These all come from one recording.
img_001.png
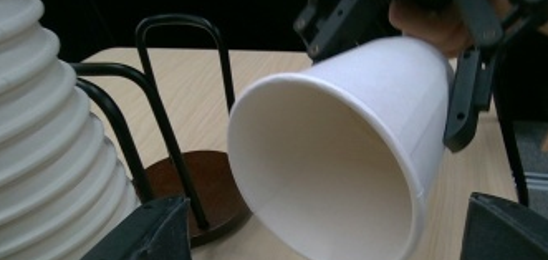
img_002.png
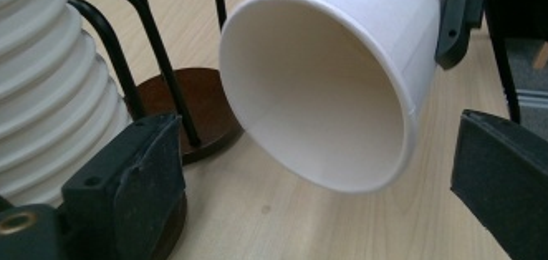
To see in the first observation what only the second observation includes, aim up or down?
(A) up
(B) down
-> (B)
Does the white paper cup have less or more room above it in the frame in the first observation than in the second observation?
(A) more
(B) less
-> (A)
